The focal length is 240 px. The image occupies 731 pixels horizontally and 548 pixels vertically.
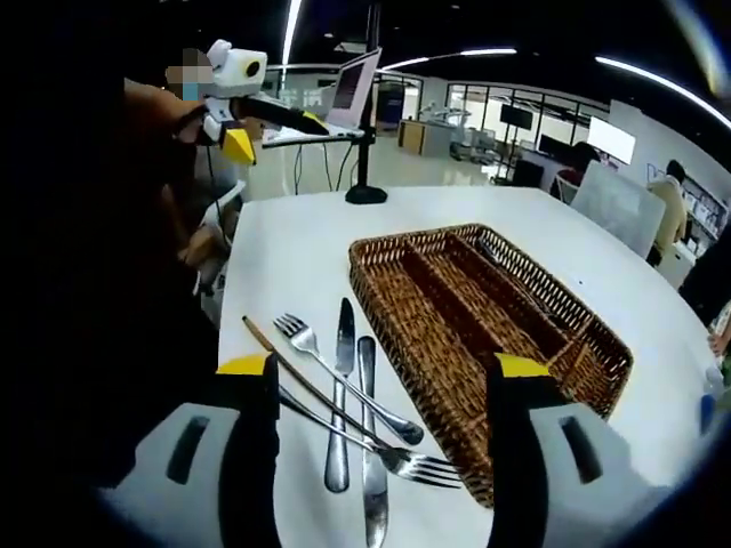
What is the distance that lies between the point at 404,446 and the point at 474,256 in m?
0.263

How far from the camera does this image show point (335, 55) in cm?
448.3

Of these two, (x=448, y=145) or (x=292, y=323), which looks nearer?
(x=292, y=323)

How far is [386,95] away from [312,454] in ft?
21.756

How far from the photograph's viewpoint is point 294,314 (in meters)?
0.273

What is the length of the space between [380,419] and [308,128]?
36.4cm

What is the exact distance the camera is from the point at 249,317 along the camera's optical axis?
0.843 feet

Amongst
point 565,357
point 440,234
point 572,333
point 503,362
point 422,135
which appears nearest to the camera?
point 503,362

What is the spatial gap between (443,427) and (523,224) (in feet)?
1.886

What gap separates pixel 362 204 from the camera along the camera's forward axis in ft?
1.800

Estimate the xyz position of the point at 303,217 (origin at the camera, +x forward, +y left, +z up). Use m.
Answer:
(0.481, 0.156, 0.076)

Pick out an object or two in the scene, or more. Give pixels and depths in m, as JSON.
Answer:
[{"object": "wicker cutlery tray", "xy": [503, 320], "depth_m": 0.274}, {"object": "round white table", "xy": [287, 257], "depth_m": 0.364}]

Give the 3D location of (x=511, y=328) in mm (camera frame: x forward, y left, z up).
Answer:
(263, -167, -94)

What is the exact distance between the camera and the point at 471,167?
4.666m

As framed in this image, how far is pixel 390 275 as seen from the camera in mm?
339

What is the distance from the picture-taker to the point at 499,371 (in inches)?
3.55

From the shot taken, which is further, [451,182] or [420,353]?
[451,182]

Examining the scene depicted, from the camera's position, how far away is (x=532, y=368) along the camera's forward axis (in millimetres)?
86
